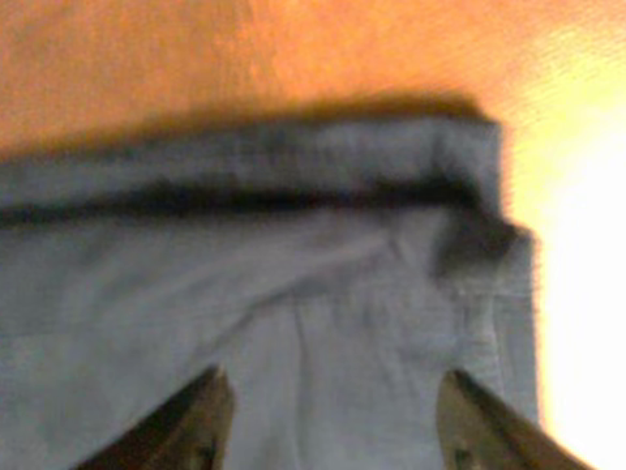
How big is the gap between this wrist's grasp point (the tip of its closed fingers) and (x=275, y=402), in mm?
100

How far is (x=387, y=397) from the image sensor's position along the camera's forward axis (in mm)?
169

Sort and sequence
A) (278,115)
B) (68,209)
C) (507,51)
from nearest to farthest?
(507,51) < (278,115) < (68,209)

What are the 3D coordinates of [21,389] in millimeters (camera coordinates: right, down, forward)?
(-142, 76, 212)

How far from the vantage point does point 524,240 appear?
0.14 meters

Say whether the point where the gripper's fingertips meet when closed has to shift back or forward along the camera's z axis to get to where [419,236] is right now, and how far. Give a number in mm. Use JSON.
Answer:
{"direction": "forward", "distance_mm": 48}

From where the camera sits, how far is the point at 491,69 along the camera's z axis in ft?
0.42

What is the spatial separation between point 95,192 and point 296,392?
0.378ft

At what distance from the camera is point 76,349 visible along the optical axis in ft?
0.65

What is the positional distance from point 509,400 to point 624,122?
0.11 m

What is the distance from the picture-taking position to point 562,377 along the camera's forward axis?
0.523ft

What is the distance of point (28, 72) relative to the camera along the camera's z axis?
0.544 feet

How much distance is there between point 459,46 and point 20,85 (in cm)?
16.5

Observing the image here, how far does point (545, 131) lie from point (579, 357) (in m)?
0.09

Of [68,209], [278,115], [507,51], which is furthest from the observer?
[68,209]

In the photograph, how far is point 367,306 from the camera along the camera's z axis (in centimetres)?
15.8

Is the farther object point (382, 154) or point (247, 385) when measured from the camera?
point (247, 385)

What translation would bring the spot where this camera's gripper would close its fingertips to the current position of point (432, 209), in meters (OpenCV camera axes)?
(0.036, -0.043, 0.045)

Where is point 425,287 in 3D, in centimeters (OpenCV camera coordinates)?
(4.0, 1.9, 14.8)

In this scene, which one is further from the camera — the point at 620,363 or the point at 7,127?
the point at 7,127

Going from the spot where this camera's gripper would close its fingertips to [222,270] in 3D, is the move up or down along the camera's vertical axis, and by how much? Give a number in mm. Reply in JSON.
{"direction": "up", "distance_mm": 21}

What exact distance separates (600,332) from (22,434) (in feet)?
0.89

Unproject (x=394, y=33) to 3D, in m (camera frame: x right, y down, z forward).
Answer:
(0.026, -0.063, 0.131)

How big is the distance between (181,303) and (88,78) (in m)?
0.09

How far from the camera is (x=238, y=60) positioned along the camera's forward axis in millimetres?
145

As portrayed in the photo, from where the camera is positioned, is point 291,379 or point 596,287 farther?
point 291,379

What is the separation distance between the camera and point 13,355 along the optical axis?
206 millimetres
